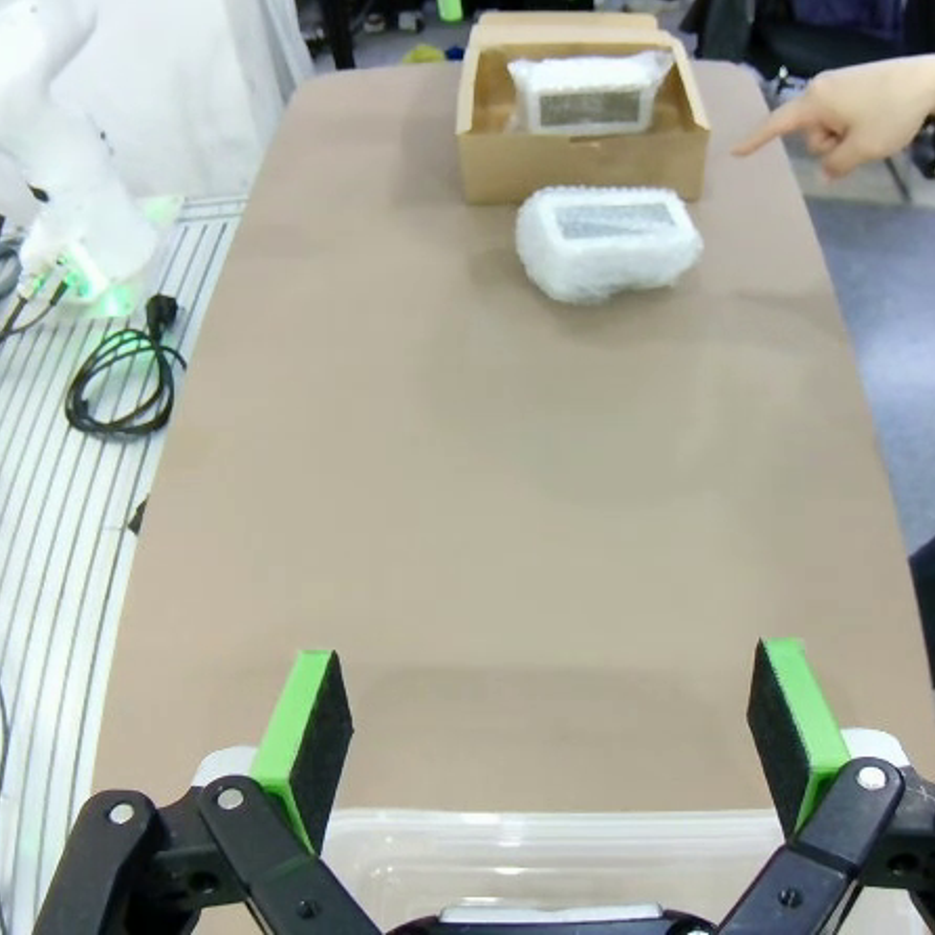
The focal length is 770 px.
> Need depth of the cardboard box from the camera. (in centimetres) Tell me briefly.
The camera is 70.2 cm from the cardboard box.
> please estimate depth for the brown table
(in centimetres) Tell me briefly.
Maybe 57.7 cm.
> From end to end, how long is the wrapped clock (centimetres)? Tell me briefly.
I make the wrapped clock about 16.0 cm.
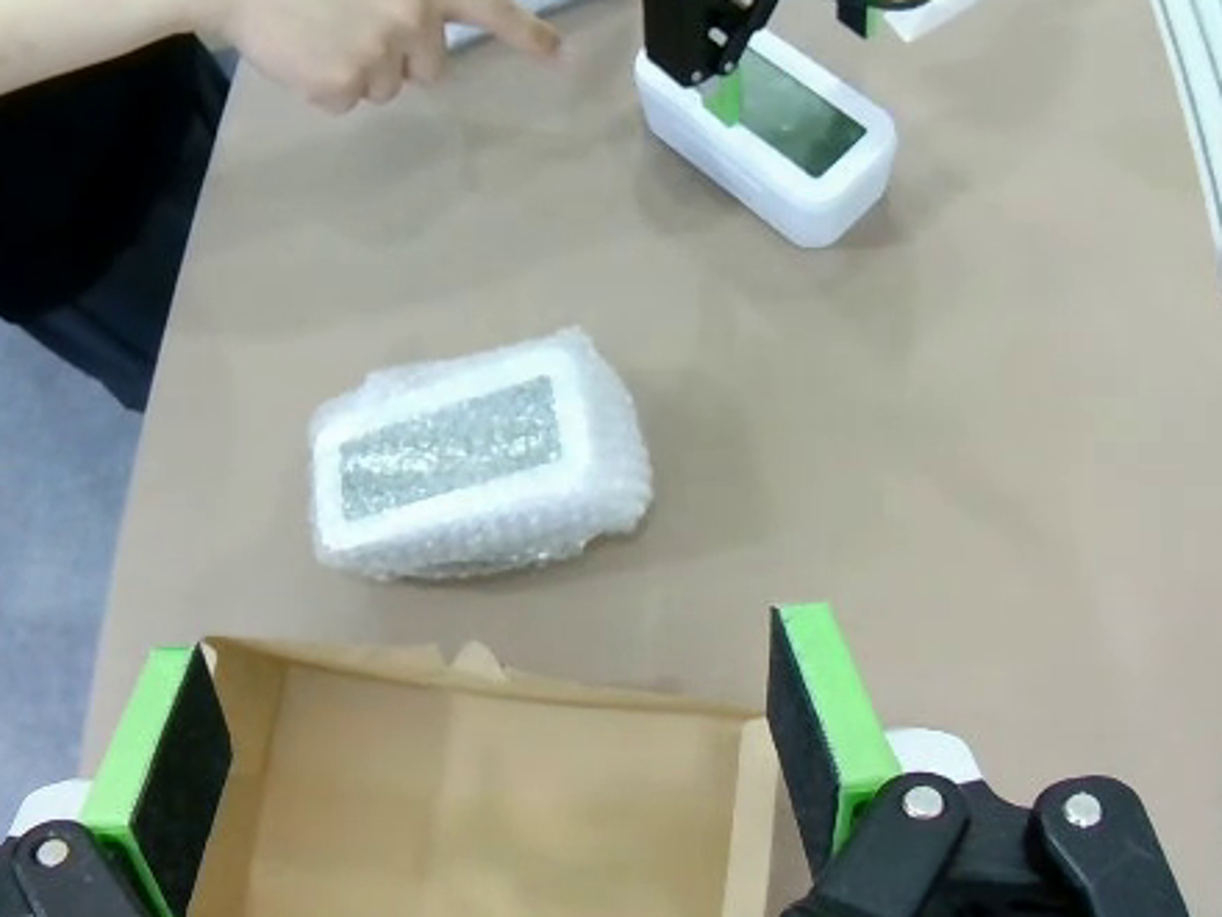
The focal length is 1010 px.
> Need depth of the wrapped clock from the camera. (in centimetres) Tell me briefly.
The camera is 43.5 cm from the wrapped clock.
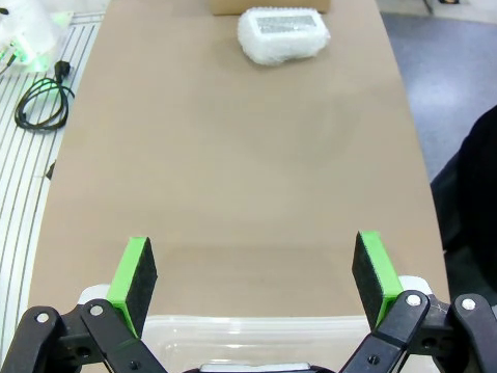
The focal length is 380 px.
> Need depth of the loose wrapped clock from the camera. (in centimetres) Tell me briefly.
The camera is 62.0 cm from the loose wrapped clock.
